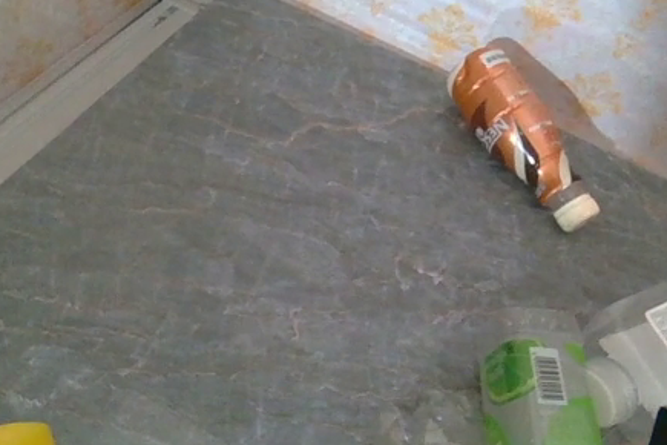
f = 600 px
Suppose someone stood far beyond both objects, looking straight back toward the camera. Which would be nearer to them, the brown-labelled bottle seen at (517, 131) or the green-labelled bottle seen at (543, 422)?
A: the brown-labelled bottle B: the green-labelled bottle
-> A
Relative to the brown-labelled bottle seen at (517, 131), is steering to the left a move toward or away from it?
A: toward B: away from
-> B
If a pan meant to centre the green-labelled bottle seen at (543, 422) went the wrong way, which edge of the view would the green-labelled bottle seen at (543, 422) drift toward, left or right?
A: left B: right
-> B
